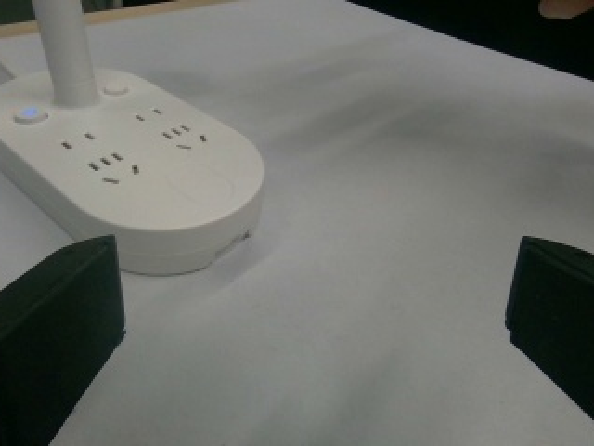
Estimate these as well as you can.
What depth does the camera see the blue-lit button at column 26, row 114 at?
a. 23.6 inches
b. 39.9 inches
c. 13.9 inches
d. 8.2 inches

d

Checking: how far is the spot at pixel column 101, row 90 from my camera right now?
a. 9.6 inches
b. 6.5 inches
c. 14.0 inches
d. 4.5 inches

a

ok so the spot at pixel column 351, row 162 and the spot at pixel column 208, row 155, which one is further away from the camera in this shot
a. the spot at pixel column 351, row 162
b. the spot at pixel column 208, row 155

a

Say whether the spot at pixel column 106, row 419 sits closer to the lens than the spot at pixel column 457, row 249 does.
a. No
b. Yes

b

Depth estimate for the spot at pixel column 78, row 413, please.
a. 9.9 inches
b. 5.3 inches

b

Estimate the real-world distance between the spot at pixel column 457, row 249 and the blue-lit button at column 26, row 114.
a. 9.8 inches
b. 19.8 inches
c. 81.6 inches
d. 40.2 inches

a

the depth at the spot at pixel column 385, row 249?
a. 13.0 inches
b. 5.9 inches
c. 8.8 inches

c

If you measured straight from the spot at pixel column 351, row 162 to the spot at pixel column 385, row 249 with a ruler, what would you get?
a. 3.2 inches
b. 5.4 inches

a

